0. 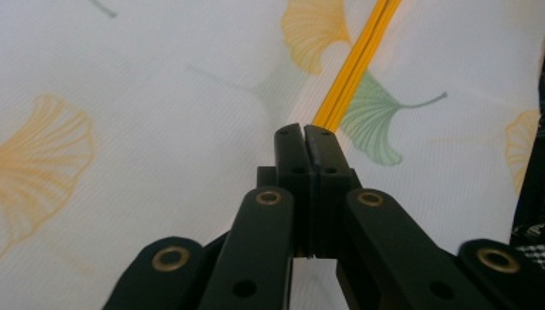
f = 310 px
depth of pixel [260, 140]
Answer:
5.2 inches.
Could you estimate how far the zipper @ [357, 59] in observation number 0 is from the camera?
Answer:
6.1 inches.
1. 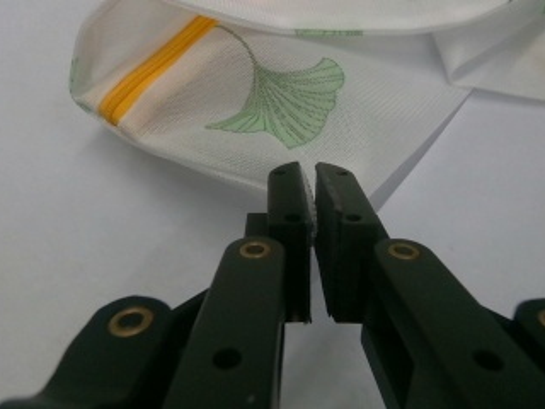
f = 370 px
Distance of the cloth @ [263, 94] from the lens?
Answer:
6.1 inches.
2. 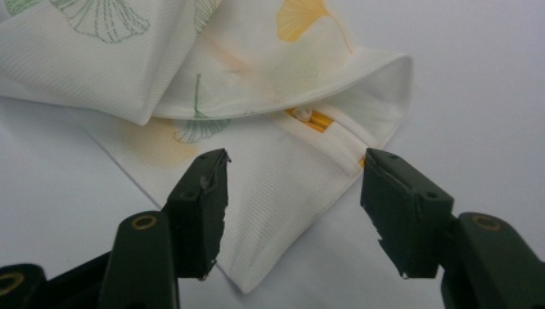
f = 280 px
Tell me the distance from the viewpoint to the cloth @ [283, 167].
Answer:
6.2 inches.
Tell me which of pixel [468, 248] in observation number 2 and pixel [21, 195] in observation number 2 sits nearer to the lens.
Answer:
Pixel [468, 248] in observation number 2.
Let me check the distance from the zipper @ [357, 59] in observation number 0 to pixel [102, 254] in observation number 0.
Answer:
5.5 inches.
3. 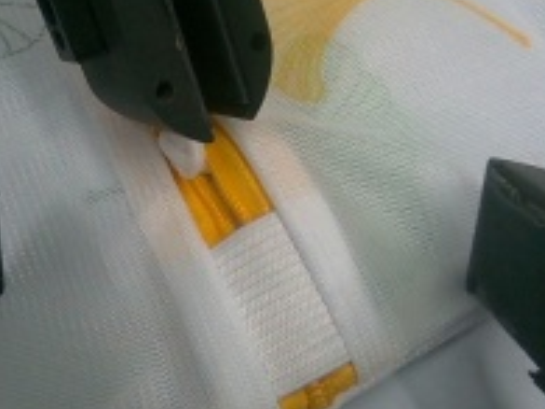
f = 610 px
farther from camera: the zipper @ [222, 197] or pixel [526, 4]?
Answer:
Pixel [526, 4].
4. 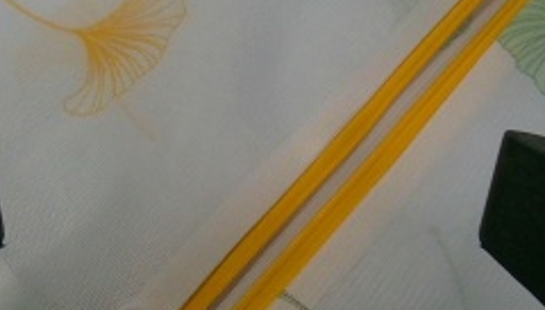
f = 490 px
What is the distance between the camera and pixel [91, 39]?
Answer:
5.8 inches.
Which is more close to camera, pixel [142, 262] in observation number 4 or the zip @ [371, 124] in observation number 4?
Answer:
Pixel [142, 262] in observation number 4.
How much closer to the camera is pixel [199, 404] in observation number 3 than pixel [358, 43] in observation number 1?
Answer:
2.6 inches.
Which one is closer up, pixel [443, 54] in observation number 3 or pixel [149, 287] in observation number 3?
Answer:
Pixel [149, 287] in observation number 3.
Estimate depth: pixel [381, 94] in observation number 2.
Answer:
7.1 inches.
